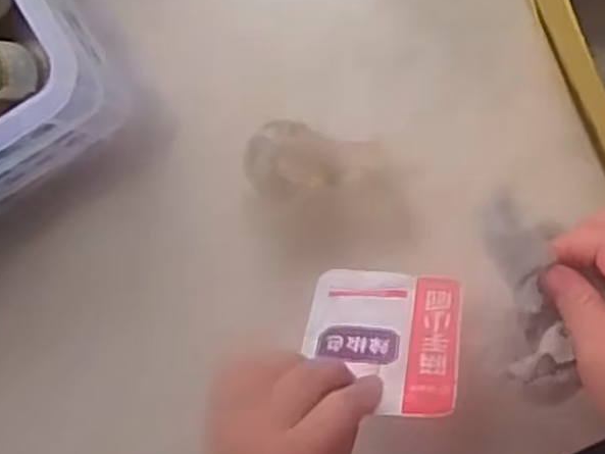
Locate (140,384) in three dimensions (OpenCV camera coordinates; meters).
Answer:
(-0.112, 0.112, 0.589)

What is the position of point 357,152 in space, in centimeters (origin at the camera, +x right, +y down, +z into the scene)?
(3.8, -5.0, 54.3)

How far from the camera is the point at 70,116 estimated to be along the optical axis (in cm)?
49.8

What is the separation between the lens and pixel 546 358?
40.4cm

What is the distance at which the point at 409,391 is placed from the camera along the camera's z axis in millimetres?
441

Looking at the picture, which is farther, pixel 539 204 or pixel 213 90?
pixel 213 90

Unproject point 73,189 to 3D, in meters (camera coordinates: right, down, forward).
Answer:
(-0.157, -0.025, 0.598)

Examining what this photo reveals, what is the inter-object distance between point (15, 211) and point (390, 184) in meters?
0.27

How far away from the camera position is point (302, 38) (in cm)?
56.4

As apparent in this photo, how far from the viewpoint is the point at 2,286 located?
0.62 metres

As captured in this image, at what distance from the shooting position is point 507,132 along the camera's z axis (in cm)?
53.8

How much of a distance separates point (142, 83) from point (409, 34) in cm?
19.2

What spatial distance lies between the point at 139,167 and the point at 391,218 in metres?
0.18

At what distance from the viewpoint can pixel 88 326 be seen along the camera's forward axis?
605 mm

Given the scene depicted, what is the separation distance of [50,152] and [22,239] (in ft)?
0.35

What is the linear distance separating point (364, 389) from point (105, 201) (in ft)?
0.84

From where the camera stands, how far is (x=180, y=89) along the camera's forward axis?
23.11 inches

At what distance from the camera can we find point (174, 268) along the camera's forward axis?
576mm

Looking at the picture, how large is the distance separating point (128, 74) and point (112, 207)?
0.09 m
